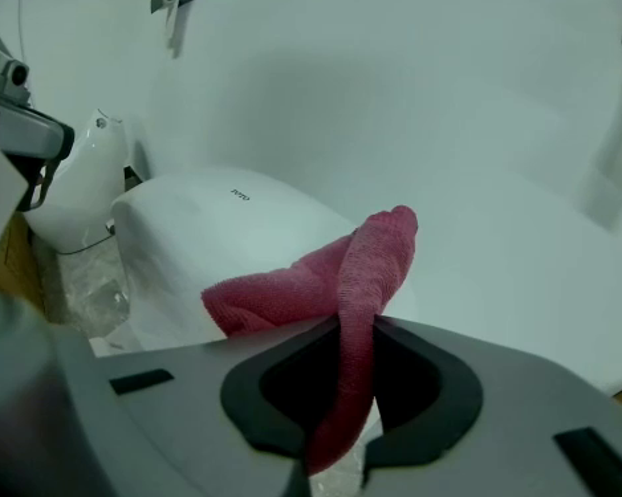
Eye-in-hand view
<question>Tell me if the point at (418, 114) is farther away than the point at (303, 131).</question>
<answer>No.</answer>
<question>Depth estimate for the point at (238, 146), please.</question>
<answer>From the lens, the point at (238, 146) is about 18.4 inches away.</answer>
<question>how far away is the point at (500, 233) from the camera in this shot</question>
<answer>Along the camera's viewing axis, the point at (500, 233) is 8.8 inches out.</answer>
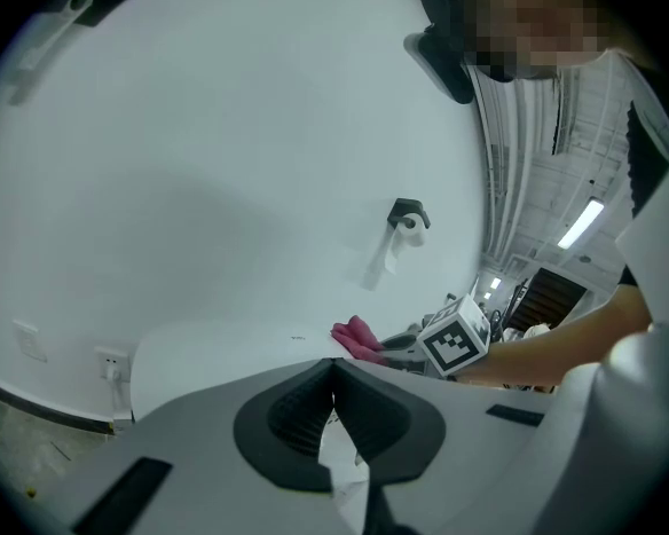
<question>Tell me if the point at (438, 306) is farther away than the point at (266, 173).</question>
<answer>Yes.</answer>
<question>Depth estimate for the point at (403, 363), please.</question>
<answer>From the lens, the point at (403, 363) is about 9.2 inches away.</answer>
<question>how far away is the point at (439, 173) from the camera in this shot</question>
<answer>Along the camera's viewing axis, the point at (439, 173) is 30.9 inches out.</answer>
